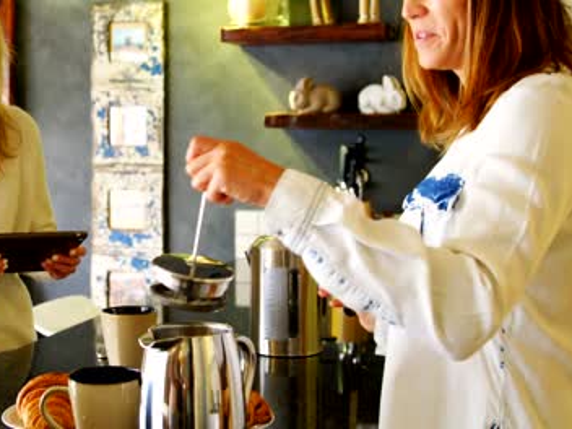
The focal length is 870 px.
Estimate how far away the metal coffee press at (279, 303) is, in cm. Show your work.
Endpoints: (272, 236), (280, 357)
Real size ~ 22.9 cm
Apparent size = sqrt((280 - 272)**2 + (357 - 236)**2) = 121 px
Distance = focal length * real size / apparent size = 870 * 22.9 / 121 = 164.7 cm
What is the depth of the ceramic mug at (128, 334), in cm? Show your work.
Endpoints: (128, 305), (129, 367)
Real size ~ 9.8 cm
Apparent size = sqrt((129 - 128)**2 + (367 - 305)**2) = 62 px
Distance = focal length * real size / apparent size = 870 * 9.8 / 62 = 137.5 cm
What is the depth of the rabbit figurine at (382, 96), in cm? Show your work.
Endpoints: (357, 96), (406, 96)
Real size ~ 17.6 cm
Apparent size = 406 - 357 = 49 px
Distance = focal length * real size / apparent size = 870 * 17.6 / 49 = 312.5 cm
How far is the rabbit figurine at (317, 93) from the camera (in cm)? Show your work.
Endpoints: (287, 97), (341, 97)
Real size ~ 19.7 cm
Apparent size = 341 - 287 = 54 px
Distance = focal length * real size / apparent size = 870 * 19.7 / 54 = 317.4 cm
